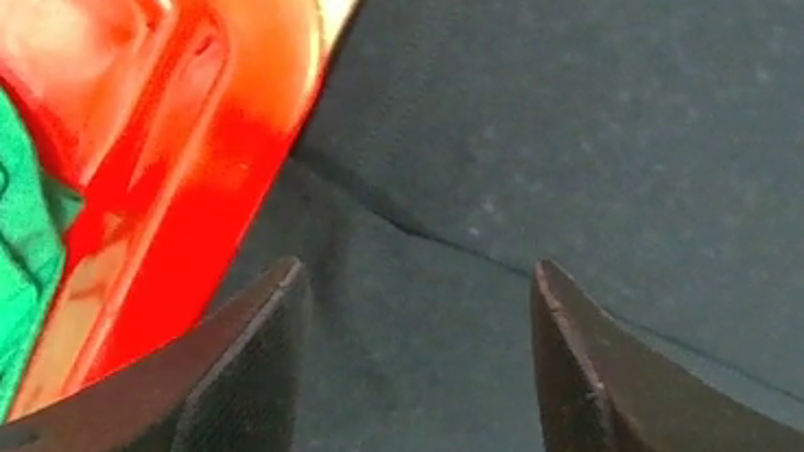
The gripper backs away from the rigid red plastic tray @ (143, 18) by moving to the right.
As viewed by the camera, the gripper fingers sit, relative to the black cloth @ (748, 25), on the left.
